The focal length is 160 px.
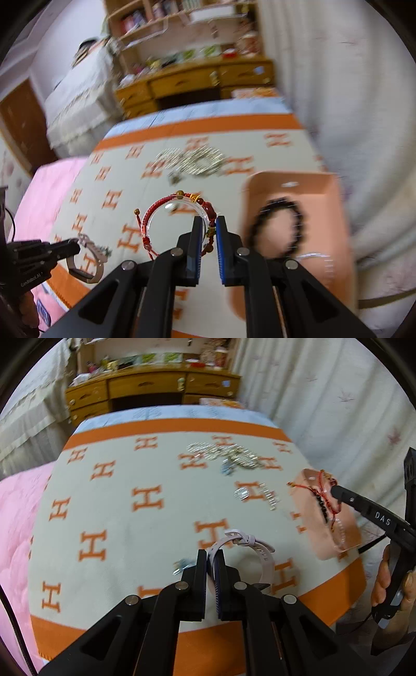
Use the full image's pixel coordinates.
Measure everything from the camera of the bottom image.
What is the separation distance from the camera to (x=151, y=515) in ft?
0.72

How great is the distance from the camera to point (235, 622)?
16.4 cm

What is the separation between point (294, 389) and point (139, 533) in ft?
2.35

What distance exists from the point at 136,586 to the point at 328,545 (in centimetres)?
28.2

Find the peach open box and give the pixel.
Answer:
(325, 520)

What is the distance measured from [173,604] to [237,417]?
525 mm

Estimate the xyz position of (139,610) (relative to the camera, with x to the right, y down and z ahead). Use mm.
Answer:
(-32, 45, 61)

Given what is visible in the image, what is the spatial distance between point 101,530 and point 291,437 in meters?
0.72

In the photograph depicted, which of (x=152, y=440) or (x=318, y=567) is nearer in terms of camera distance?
(x=318, y=567)

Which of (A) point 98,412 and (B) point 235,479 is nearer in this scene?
(B) point 235,479

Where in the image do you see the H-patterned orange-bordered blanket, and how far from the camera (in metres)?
(117, 507), 0.218 metres

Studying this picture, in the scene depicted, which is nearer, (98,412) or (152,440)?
(152,440)

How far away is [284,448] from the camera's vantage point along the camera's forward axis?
1.263 ft

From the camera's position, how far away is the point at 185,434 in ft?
1.10

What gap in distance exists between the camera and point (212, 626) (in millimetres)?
159

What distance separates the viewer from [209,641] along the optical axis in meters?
0.15

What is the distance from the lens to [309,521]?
0.24 meters

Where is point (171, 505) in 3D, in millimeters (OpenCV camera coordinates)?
(-52, -14, 236)

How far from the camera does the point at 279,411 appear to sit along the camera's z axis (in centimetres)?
53.5
